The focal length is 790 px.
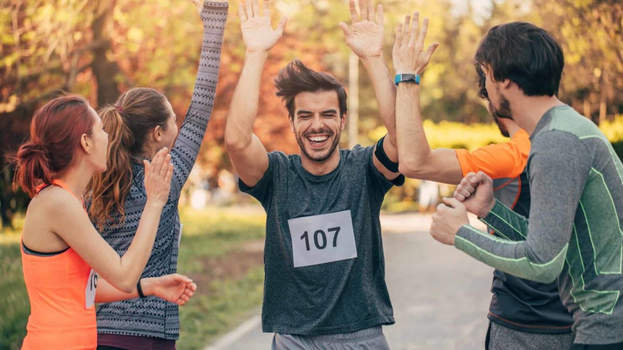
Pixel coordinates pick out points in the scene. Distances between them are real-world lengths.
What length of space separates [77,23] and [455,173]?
28.2 ft

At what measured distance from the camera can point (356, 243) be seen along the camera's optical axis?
381 cm

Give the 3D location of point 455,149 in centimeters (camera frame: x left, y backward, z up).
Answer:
(-65, -358, 11)

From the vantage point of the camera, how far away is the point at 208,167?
2723cm

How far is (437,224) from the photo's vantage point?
9.44ft

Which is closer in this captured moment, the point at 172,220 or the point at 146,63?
the point at 172,220

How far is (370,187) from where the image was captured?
3.93 m

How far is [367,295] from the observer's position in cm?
379

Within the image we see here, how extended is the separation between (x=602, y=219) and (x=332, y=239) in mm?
1425

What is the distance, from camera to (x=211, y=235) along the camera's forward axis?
19.5 m

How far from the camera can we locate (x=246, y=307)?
405 inches

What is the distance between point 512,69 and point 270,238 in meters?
1.60

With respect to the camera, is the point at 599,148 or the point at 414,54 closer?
the point at 599,148

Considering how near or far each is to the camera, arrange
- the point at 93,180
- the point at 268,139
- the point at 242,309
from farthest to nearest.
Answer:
the point at 268,139 → the point at 242,309 → the point at 93,180

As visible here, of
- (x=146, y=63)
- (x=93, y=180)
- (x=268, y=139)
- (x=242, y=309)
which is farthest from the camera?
(x=268, y=139)

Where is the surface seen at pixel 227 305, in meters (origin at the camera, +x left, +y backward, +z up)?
(1.08, -10.23, -1.69)

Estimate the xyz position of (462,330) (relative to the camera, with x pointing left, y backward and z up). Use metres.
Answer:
(-1.62, -8.51, -1.66)

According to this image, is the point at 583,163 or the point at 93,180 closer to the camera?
the point at 583,163

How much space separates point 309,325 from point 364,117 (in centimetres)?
4839

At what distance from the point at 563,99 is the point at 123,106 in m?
15.6

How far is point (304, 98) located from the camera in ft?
13.1

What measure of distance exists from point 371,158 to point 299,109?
1.45 ft

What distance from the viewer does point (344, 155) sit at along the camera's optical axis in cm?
407
